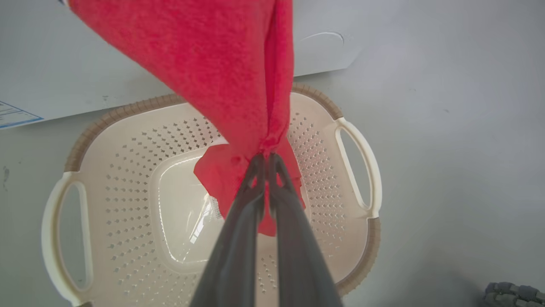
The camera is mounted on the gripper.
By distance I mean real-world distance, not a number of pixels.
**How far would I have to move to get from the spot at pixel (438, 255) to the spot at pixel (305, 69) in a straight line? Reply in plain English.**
About 435 mm.

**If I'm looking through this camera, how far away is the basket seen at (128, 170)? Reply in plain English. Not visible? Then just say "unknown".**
About 276 mm from the camera.

